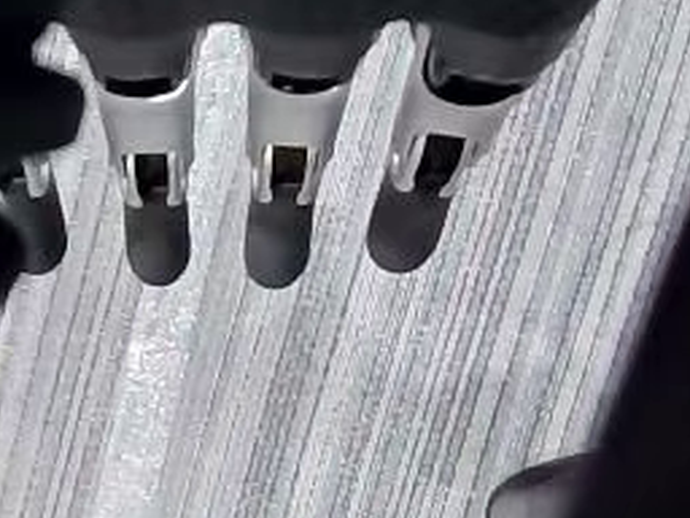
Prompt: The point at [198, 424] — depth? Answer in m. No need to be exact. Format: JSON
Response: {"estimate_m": 0.64}

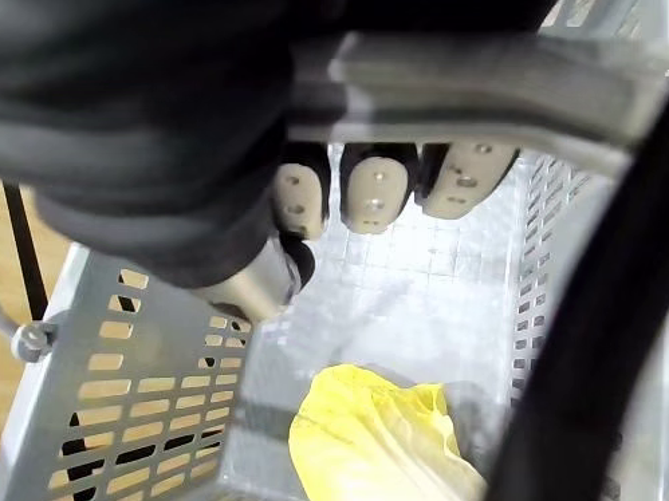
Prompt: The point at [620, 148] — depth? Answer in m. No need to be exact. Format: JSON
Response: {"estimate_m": 0.07}

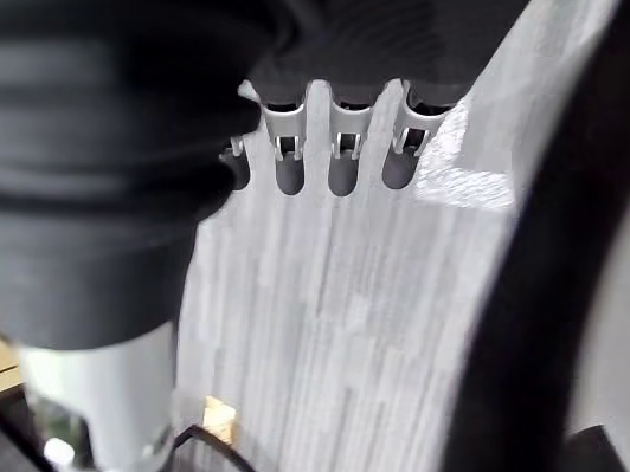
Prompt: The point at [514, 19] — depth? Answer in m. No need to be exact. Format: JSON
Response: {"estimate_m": 0.07}

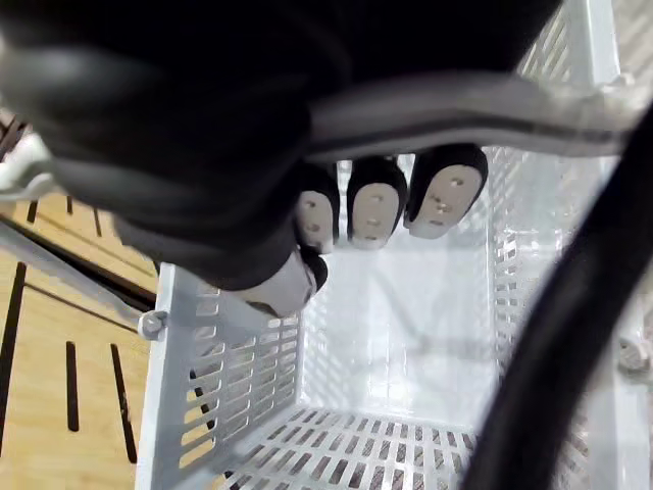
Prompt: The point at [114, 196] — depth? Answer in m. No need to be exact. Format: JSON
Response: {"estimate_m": 0.06}

